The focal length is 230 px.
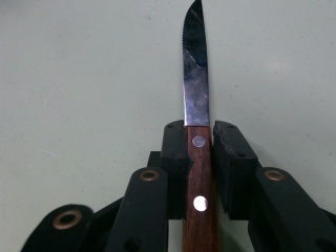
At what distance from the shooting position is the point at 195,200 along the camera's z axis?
80 mm

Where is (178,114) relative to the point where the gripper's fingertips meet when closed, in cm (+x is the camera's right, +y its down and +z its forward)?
(-0.9, -1.3, 1.2)

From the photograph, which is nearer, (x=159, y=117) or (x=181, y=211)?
(x=181, y=211)

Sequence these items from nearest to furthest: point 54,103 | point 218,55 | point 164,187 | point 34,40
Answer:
point 164,187 → point 218,55 → point 54,103 → point 34,40

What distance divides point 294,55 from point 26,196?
6.72 inches

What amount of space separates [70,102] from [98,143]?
4.1 centimetres

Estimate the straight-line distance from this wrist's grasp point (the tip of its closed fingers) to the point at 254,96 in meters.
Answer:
0.040

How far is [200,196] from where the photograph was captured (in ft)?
0.264

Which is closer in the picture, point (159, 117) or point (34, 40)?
point (159, 117)

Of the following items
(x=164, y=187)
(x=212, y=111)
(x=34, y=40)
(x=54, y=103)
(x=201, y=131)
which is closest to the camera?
(x=164, y=187)

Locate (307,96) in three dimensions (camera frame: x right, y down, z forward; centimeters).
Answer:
(7.1, -1.5, 11.2)

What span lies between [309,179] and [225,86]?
63 millimetres

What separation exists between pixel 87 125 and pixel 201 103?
0.252ft

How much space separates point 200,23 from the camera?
0.496ft

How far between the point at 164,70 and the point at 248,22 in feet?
0.202

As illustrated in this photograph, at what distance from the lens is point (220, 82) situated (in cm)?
13.0

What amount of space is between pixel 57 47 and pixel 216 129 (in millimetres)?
155

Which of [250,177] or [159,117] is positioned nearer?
[250,177]

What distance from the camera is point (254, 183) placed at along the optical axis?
0.068m

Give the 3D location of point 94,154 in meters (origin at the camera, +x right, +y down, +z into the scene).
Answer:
(-0.041, 0.016, 0.133)

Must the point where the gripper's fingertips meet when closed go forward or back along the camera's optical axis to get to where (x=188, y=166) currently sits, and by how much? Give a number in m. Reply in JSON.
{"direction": "back", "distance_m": 0.025}

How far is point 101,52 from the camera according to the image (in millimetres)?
168

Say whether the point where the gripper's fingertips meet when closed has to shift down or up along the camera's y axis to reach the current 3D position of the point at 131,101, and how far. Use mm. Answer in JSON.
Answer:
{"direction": "up", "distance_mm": 22}

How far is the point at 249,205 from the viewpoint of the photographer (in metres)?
0.072

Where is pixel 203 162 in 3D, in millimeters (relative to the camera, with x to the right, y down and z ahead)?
(14, 14, 87)

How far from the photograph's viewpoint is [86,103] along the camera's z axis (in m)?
0.151

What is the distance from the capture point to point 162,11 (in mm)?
169
